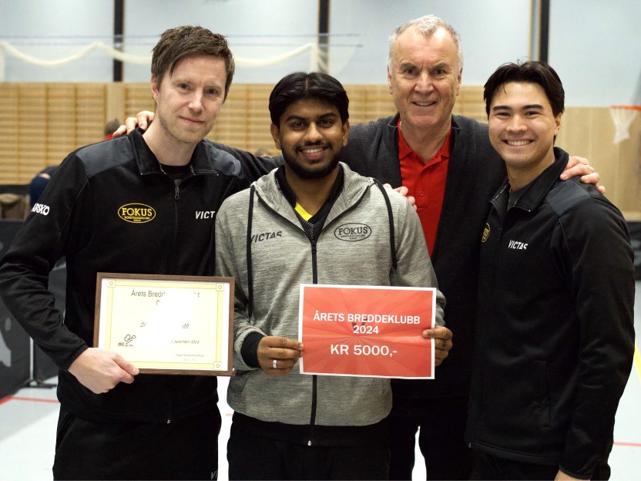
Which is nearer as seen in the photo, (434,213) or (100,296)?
(100,296)

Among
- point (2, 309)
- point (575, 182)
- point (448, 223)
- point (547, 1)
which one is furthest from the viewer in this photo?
point (547, 1)

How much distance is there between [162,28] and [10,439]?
10473 mm

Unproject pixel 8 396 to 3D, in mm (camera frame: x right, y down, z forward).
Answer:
(-2668, 1333, 6056)

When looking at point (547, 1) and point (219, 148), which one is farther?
point (547, 1)

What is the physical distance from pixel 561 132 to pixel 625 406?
786cm

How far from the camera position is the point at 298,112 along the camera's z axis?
93.0 inches

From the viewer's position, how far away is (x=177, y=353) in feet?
7.77

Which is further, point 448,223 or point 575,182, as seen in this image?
point 448,223

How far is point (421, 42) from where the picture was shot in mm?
2765

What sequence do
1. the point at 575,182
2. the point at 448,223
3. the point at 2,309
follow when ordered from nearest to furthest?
the point at 575,182 → the point at 448,223 → the point at 2,309

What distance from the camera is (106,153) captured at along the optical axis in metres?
2.56

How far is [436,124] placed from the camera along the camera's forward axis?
2.81 m

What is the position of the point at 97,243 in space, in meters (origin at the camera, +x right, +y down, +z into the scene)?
(-0.80, 0.01, 2.54)

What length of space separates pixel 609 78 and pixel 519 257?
12.1 metres

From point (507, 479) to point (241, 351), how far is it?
1.01 meters

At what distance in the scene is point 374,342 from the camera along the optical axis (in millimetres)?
2267

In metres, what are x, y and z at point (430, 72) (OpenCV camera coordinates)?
(0.43, -0.66, 2.77)

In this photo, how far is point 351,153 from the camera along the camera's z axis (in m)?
2.95

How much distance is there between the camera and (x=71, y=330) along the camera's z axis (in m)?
2.65

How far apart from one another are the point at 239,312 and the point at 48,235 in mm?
710

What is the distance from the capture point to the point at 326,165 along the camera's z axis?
2373mm

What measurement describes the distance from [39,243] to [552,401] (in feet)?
5.91
